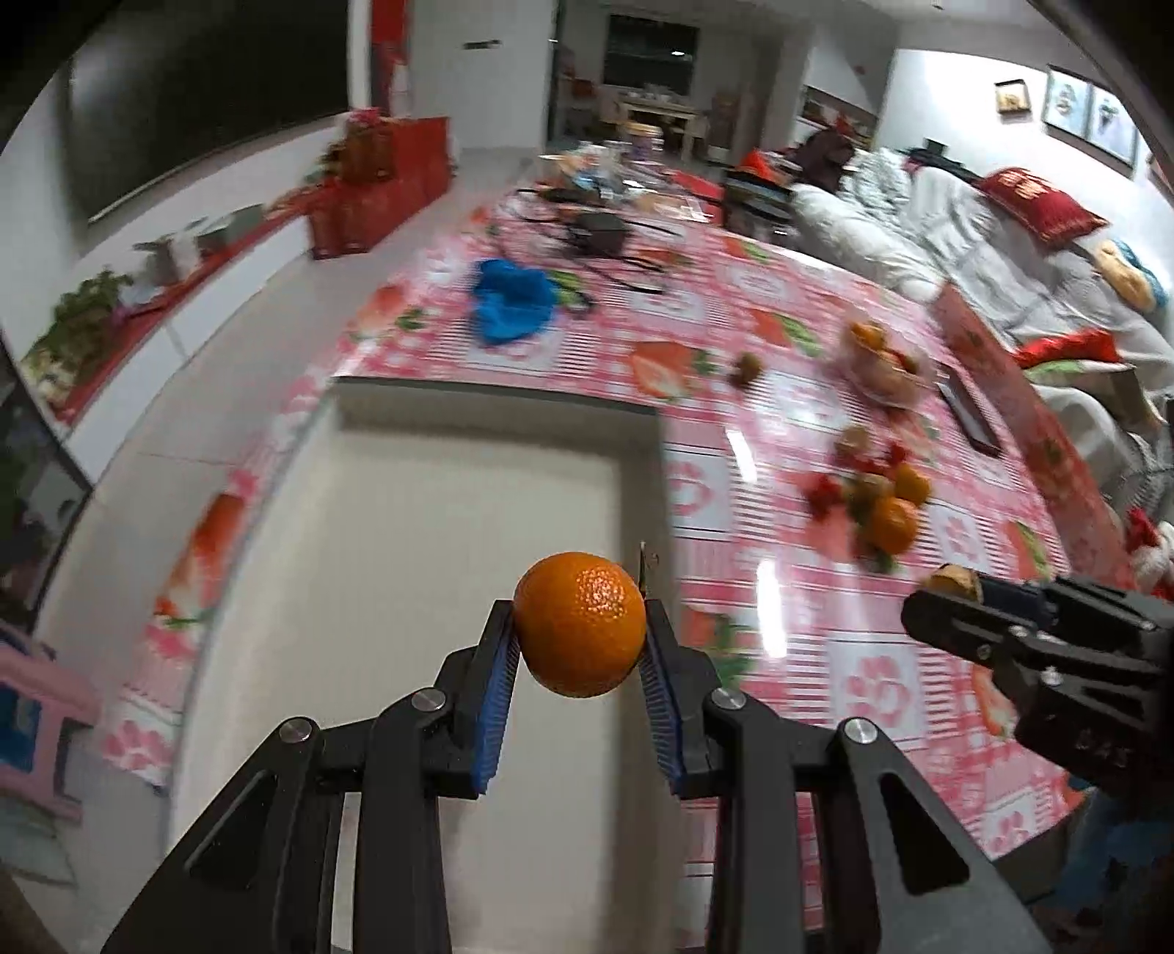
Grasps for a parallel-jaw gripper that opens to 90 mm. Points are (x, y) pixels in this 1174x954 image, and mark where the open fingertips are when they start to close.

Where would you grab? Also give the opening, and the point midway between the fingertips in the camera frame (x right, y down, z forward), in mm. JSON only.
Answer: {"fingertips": [[853, 470], [902, 572]], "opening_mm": 84, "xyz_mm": [203, 12, 254]}

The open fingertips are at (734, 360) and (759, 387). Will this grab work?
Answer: Yes

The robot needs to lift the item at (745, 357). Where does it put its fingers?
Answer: [[718, 372], [773, 374]]

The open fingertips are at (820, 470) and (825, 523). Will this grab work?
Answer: Yes

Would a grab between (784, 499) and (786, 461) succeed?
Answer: No

